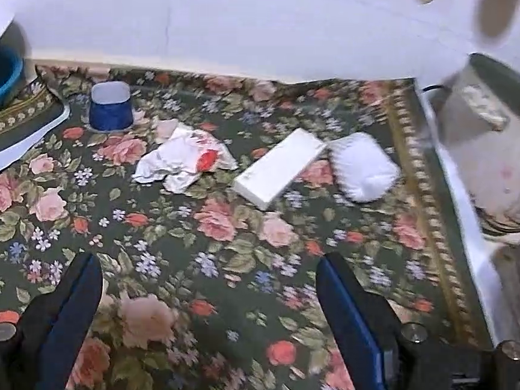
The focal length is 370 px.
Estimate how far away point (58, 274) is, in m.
0.325
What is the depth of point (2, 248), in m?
0.331
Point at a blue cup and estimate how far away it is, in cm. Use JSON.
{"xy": [110, 111], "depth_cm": 46.5}
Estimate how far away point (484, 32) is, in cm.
47.3
